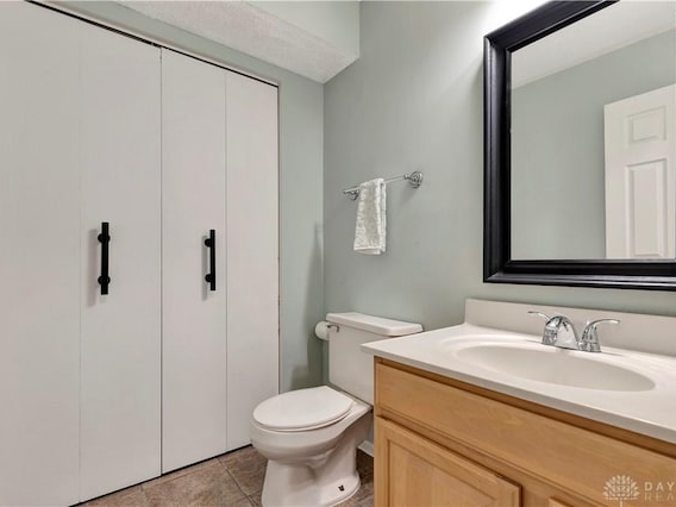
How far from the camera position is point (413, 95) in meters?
1.67

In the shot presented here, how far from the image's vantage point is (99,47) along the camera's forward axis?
62.7 inches

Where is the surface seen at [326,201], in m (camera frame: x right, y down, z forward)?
(-0.06, -0.31, 2.24)

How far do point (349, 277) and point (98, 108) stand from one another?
4.52ft

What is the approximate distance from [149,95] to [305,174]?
2.82ft

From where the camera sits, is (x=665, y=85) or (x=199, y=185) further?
(x=199, y=185)

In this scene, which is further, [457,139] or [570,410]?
[457,139]

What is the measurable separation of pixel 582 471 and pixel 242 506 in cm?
136

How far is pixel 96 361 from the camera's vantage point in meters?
1.59

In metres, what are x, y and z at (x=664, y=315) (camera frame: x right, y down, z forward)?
(0.88, 0.17, 0.95)

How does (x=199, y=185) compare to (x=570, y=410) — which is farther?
(x=199, y=185)

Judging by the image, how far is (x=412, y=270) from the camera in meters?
1.67

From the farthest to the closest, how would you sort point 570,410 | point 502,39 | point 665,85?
point 502,39 > point 665,85 > point 570,410

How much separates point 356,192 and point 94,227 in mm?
1193

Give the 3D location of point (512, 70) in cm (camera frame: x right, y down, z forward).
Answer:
(63, -66, 130)

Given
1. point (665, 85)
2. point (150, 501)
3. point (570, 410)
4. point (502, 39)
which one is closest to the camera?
point (570, 410)

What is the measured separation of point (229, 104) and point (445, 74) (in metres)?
1.09

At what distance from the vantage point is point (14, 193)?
4.71 feet

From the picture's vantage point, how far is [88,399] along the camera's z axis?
1.57m

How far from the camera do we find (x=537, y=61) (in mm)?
1238

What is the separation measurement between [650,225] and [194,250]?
1.78 meters

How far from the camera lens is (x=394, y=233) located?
175 centimetres

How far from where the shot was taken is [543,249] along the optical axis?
1.22 meters
